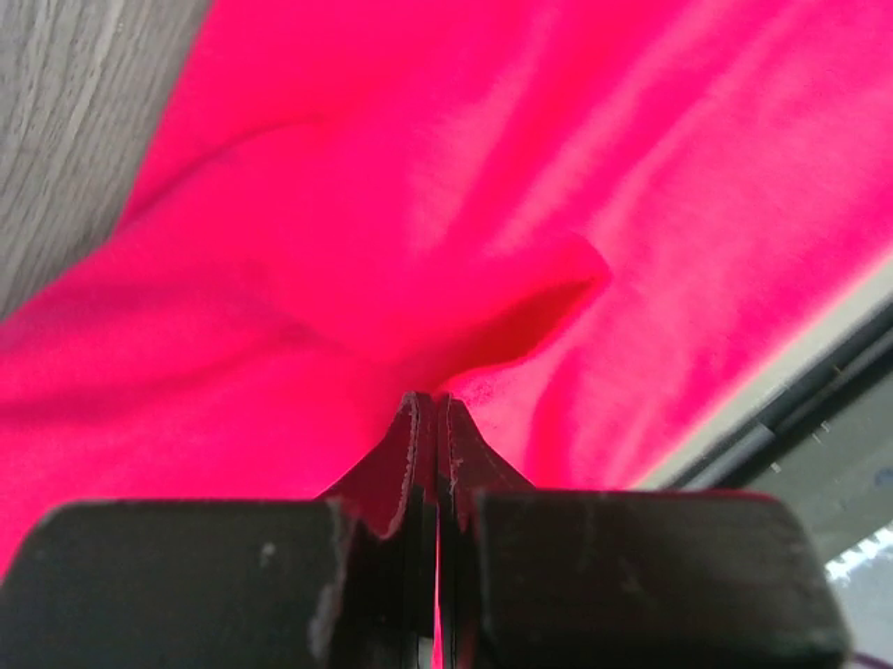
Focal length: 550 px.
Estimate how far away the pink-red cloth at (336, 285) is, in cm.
17.2
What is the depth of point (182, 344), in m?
0.154
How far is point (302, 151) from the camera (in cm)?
13.5
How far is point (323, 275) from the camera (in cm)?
14.9
